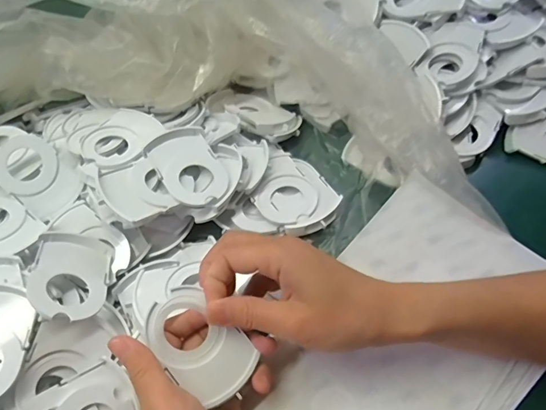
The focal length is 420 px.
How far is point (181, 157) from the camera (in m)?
0.354
